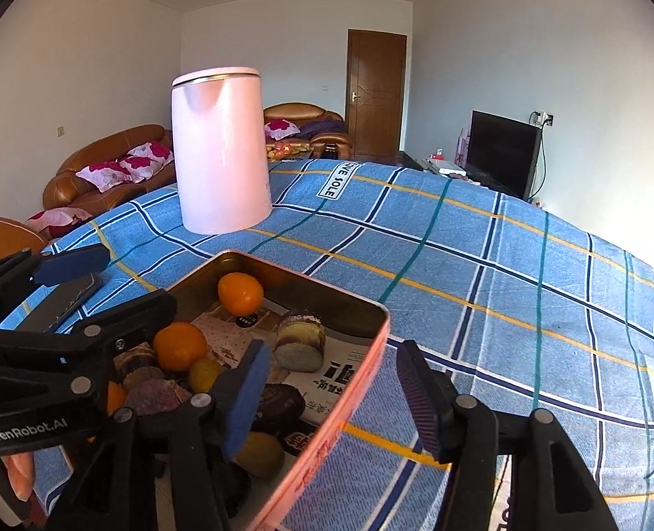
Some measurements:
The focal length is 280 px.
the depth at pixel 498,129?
4.4 ft.
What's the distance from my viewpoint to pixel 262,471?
0.4 ft.
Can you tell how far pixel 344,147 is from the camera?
10.1 ft.
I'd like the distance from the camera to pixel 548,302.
0.8 ft.
